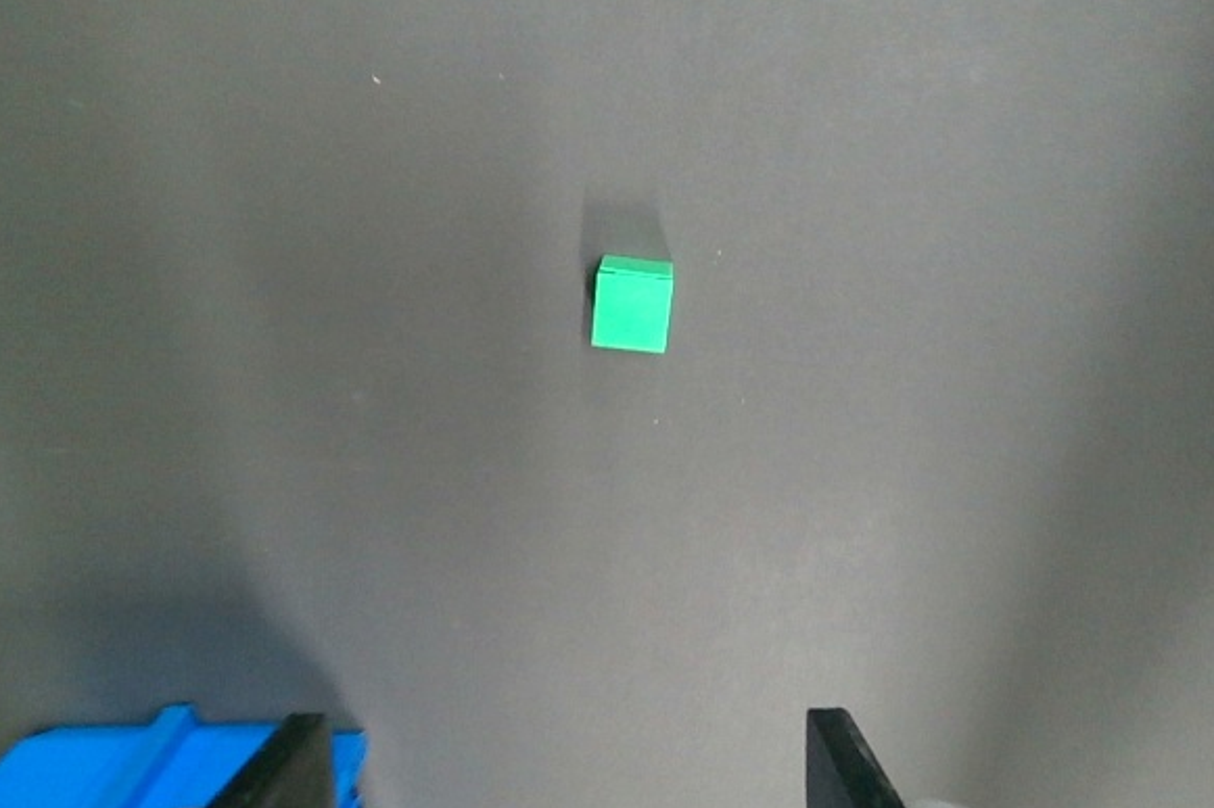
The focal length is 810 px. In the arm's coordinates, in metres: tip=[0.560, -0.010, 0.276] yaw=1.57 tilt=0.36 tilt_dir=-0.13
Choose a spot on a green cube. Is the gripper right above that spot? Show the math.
Green cube: at (632, 301)
Spot straight below the gripper: (627, 341)
Offset right in the picture ~ 0.004 m
Offset up in the picture ~ 0.028 m
Picture right, in the arm's axes = (cos(yaw), sin(yaw)) = (cos(1.57), sin(1.57)) = (0.001, 1.000)
Picture up, in the arm's axes = (-sin(yaw), cos(yaw)) = (-1.000, 0.001)
Move = offset right * picture right + offset up * picture up = 0.004 * (0.001, 1.000) + 0.028 * (-1.000, 0.001) = (-0.028, 0.004) m
New position = tip + move = (0.560, -0.010) + (-0.028, 0.004) = (0.532, -0.006) m
Distance to move = sqrt((-0.028)**2 + 0.004**2) = 0.028 m
Lined up (within 0.02 m)? 0.028 >= 0.02, so no
